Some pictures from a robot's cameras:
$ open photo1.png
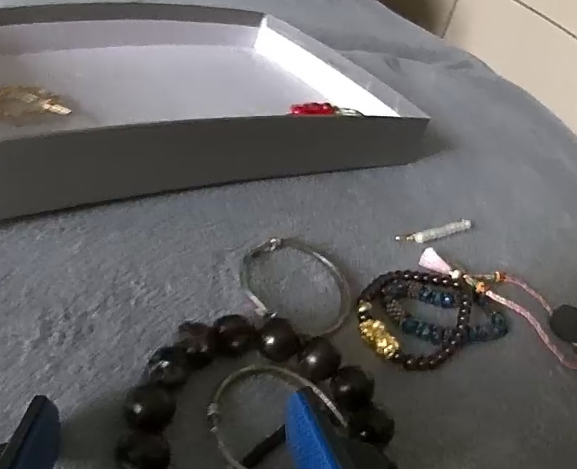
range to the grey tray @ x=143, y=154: 17.6 cm
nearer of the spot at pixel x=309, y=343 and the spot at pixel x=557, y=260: the spot at pixel x=309, y=343
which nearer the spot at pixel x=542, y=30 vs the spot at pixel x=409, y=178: the spot at pixel x=409, y=178
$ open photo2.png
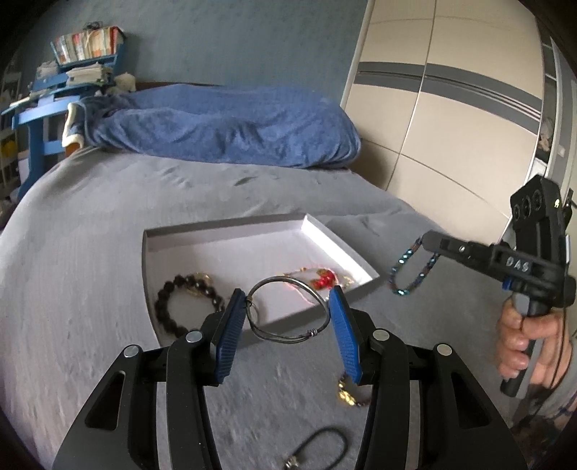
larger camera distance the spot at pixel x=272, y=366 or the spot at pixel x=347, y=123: the spot at pixel x=347, y=123
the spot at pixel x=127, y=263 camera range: 24.9 cm
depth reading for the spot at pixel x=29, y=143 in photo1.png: 14.0 cm
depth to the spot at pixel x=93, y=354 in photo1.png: 13.1 cm
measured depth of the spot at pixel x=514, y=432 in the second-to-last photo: 16.6 cm
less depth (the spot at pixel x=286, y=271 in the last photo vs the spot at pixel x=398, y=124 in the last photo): the spot at pixel x=286, y=271 in the last photo
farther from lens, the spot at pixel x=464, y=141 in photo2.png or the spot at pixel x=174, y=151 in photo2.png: the spot at pixel x=464, y=141 in photo2.png
